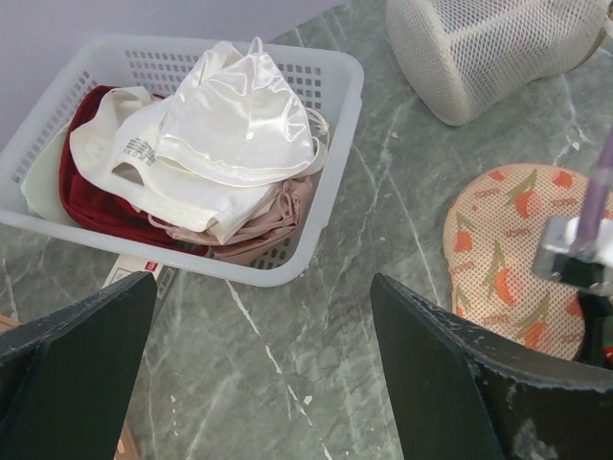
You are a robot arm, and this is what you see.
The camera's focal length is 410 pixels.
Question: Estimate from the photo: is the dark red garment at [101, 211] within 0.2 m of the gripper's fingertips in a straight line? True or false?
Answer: False

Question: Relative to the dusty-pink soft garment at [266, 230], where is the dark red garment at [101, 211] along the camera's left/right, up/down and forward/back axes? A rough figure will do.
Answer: Left 0.18 m, up 0.02 m, forward 0.06 m

